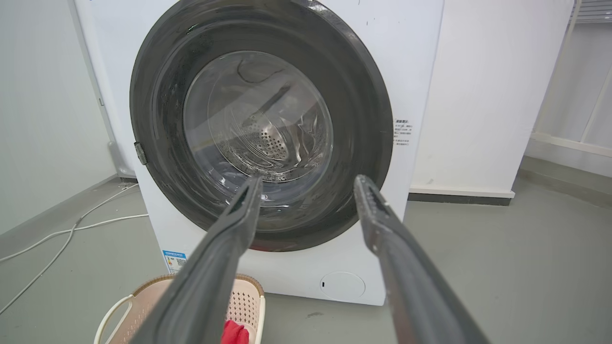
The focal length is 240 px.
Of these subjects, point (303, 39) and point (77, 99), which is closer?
point (303, 39)

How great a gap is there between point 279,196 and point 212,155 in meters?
0.179

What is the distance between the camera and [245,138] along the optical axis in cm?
52.5

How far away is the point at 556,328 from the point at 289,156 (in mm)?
857

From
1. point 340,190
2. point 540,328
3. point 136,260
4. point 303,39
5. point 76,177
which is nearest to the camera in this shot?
point 303,39

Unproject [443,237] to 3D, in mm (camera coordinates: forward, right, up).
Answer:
(931, 562, -273)

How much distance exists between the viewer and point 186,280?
0.068m

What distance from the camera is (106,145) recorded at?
1.252m

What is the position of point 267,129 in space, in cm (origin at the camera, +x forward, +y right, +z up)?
(50.6, -7.8, 8.6)

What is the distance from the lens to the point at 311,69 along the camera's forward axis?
382 mm

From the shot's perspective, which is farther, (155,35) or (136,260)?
(136,260)

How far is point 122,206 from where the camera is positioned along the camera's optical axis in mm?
1180

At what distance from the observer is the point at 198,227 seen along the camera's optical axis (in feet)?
1.995

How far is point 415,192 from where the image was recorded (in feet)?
3.680

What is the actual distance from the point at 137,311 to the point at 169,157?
1.220 ft

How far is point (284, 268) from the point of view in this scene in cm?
63.4

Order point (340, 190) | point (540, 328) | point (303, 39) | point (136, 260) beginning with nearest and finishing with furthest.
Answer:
1. point (303, 39)
2. point (340, 190)
3. point (540, 328)
4. point (136, 260)

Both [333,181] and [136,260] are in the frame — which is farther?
[136,260]

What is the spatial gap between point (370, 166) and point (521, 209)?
3.724ft

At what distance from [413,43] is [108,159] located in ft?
5.082

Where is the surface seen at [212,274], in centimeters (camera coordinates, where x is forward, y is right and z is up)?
(7.3, -2.9, -3.3)

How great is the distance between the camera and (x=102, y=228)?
40.18 inches

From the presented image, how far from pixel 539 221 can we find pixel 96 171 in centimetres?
214.9
